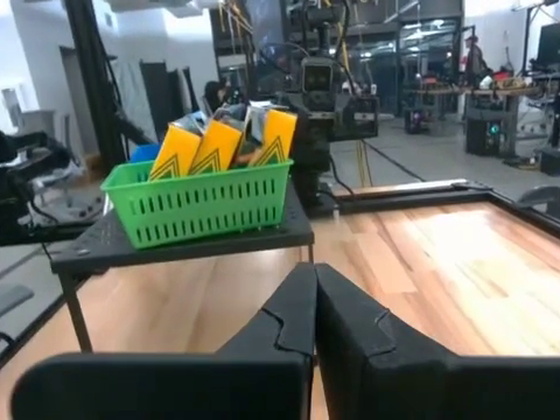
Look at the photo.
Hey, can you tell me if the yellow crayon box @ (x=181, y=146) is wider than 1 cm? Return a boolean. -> True
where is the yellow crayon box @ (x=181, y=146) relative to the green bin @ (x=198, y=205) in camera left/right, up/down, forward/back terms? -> 1.1 cm to the left, 4.6 cm up, 1.3 cm back
